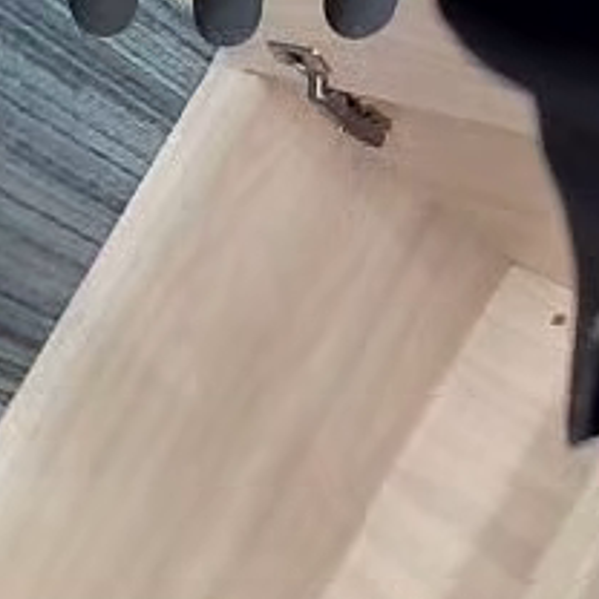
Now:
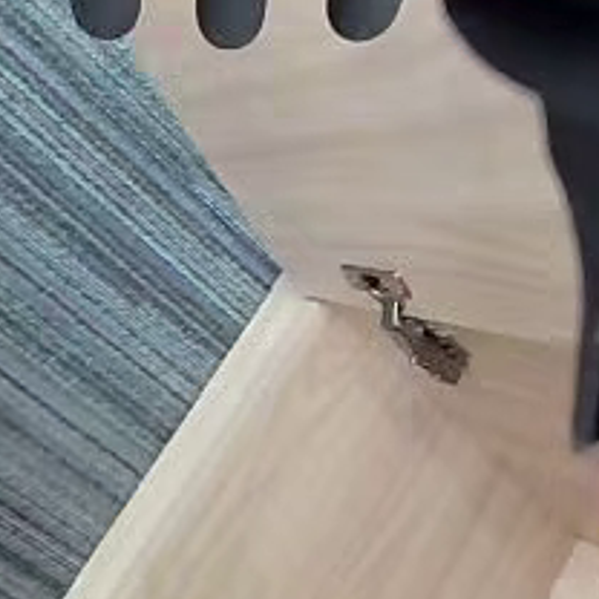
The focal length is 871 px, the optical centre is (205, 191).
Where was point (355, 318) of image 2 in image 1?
[287, 89]
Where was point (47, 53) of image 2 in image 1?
out of view
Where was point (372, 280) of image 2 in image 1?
[296, 56]
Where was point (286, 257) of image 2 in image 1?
hidden
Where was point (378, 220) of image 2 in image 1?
out of view
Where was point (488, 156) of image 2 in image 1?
out of view
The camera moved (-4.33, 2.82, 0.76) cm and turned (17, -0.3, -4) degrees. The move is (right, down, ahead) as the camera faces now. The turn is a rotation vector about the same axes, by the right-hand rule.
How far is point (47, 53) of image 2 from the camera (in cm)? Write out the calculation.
Same point in image 1: out of view, so can't triangulate
Depth: about 62.0 cm
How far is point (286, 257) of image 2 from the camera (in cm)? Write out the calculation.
Same point in image 1: hidden, so can't triangulate
Depth: about 63.2 cm
